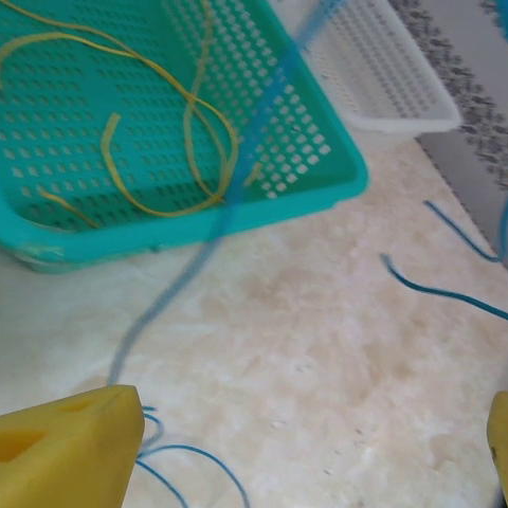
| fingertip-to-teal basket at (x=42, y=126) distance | 12.3in |
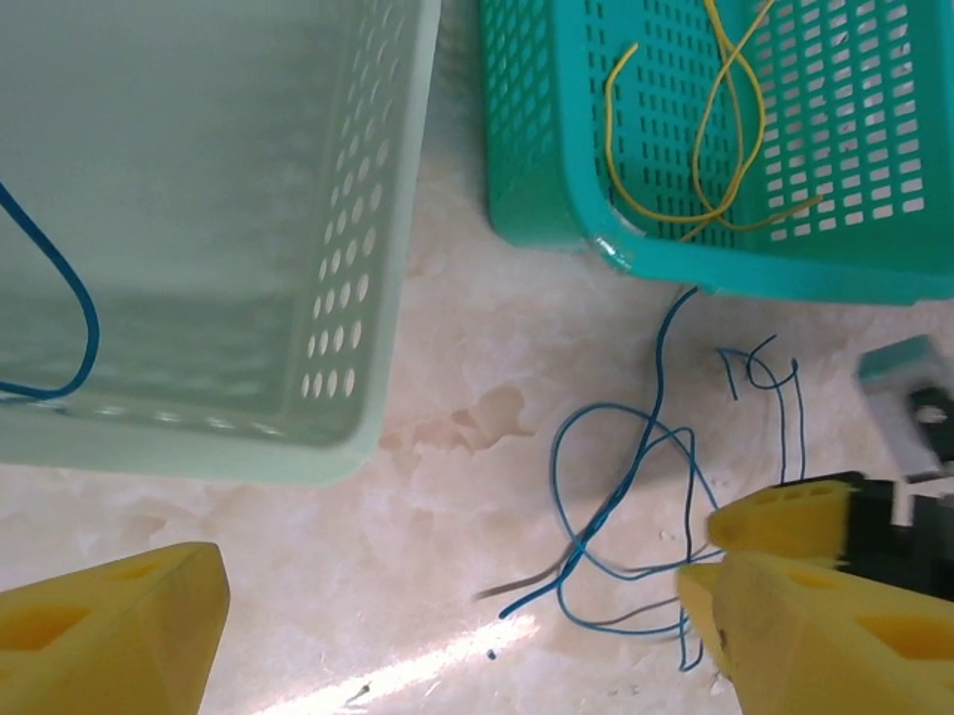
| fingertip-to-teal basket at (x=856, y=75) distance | 14.8in |
